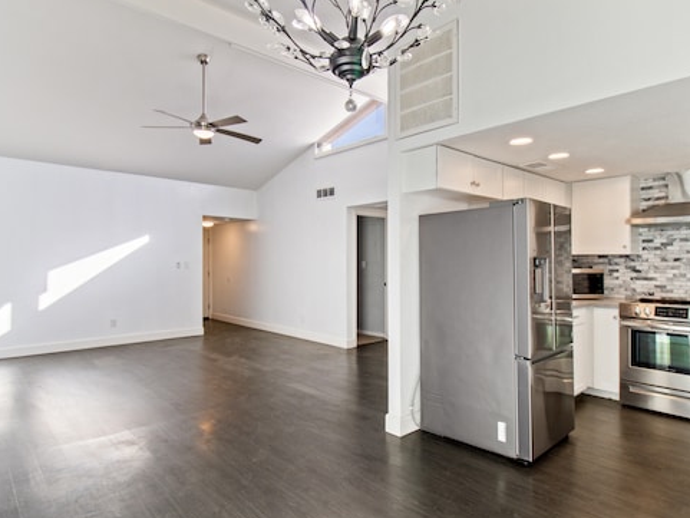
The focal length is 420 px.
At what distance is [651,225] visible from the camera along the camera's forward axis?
4121mm

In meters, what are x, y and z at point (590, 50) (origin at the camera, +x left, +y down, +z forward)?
(-1.29, -1.09, 2.19)

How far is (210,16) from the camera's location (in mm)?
3968

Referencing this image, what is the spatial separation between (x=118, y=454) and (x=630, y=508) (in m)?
3.27

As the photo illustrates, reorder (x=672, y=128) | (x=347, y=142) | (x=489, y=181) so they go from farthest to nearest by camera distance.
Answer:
(x=347, y=142), (x=489, y=181), (x=672, y=128)

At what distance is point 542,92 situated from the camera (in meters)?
2.37

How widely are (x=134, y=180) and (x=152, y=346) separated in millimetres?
2840

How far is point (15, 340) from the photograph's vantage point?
6101 millimetres

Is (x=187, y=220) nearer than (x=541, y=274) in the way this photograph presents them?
No

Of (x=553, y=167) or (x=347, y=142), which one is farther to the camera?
(x=347, y=142)

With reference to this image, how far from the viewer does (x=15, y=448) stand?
3106mm

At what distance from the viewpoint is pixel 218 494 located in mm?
2445

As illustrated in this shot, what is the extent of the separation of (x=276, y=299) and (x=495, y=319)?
226 inches

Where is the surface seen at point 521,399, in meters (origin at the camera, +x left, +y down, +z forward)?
(-1.19, 0.95, 2.77)

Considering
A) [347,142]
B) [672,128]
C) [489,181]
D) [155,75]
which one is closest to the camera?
[672,128]

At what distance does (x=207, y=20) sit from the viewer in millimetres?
3952

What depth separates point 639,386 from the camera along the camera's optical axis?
367 cm

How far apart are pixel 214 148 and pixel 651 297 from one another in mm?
6210

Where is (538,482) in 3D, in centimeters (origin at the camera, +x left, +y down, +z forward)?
(-119, 137, 250)

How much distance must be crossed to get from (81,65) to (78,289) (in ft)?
11.7

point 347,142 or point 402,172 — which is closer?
point 402,172

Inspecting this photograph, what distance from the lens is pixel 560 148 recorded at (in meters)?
3.10

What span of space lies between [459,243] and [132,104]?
450 centimetres
